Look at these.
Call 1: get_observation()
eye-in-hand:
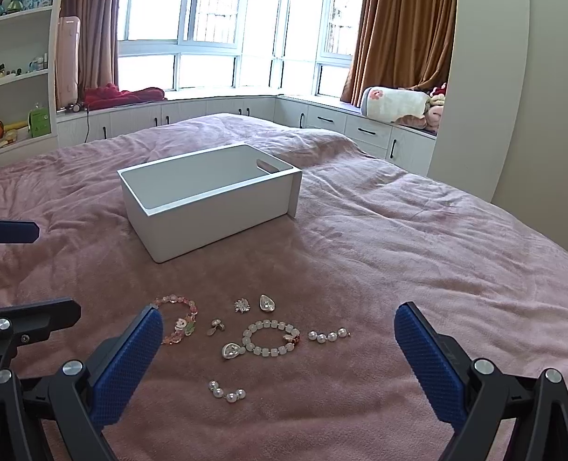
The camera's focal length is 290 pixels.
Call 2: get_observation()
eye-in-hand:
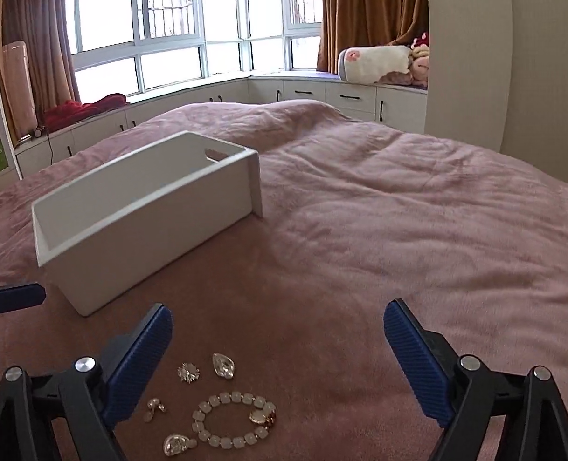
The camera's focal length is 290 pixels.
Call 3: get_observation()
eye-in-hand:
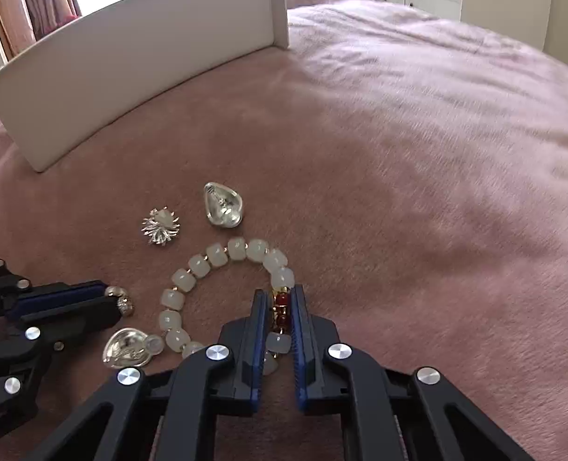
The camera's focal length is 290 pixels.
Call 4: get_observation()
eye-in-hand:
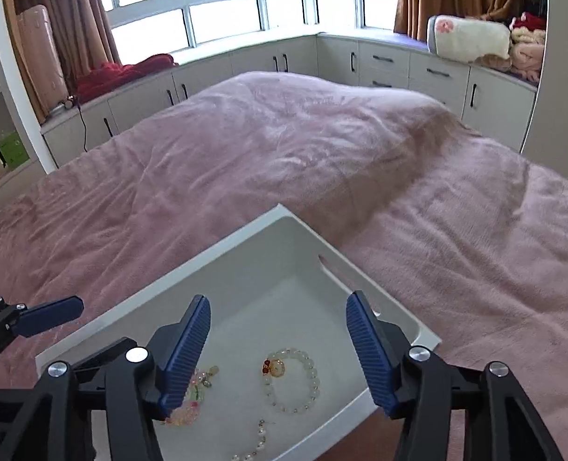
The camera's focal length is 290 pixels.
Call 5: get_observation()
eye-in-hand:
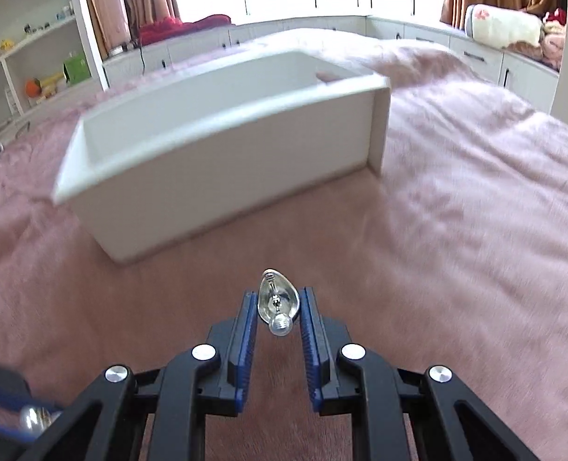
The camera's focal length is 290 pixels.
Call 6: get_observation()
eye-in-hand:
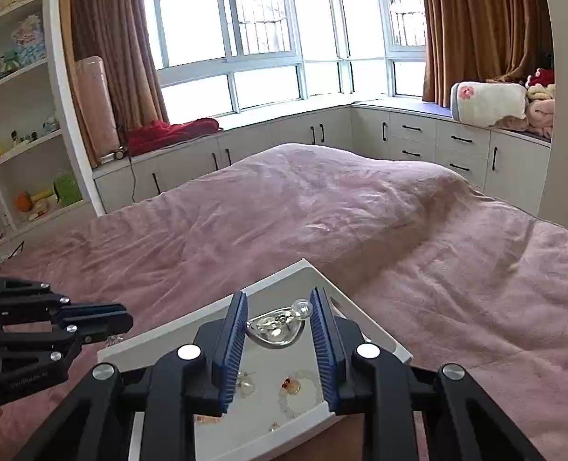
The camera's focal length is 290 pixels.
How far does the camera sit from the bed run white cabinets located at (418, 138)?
1592 millimetres.
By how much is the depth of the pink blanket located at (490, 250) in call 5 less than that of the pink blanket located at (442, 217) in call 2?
184 millimetres.
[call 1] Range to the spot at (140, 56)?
1797 millimetres.
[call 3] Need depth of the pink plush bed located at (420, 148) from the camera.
156 millimetres.
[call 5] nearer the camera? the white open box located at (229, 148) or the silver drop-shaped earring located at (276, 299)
The silver drop-shaped earring.
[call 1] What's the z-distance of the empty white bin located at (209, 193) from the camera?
411 millimetres.
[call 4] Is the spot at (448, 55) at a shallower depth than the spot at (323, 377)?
No.
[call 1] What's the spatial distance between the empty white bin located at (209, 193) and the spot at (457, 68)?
1368 millimetres.
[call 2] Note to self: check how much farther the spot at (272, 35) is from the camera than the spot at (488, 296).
2072 millimetres.
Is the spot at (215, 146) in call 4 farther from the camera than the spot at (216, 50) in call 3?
Yes.
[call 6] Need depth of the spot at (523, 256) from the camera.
435 millimetres.
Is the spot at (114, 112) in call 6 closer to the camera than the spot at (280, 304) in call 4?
No.
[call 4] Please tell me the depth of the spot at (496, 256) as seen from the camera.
321 millimetres.
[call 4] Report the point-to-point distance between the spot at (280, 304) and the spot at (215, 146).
425 millimetres.
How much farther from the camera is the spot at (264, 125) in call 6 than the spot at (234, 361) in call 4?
1383 millimetres.
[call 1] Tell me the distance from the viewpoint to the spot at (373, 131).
1823 millimetres.
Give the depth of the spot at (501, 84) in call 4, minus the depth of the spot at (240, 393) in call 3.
875 millimetres.
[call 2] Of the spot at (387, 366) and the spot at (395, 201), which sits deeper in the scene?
The spot at (395, 201).
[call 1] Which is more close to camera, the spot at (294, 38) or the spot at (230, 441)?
The spot at (230, 441).
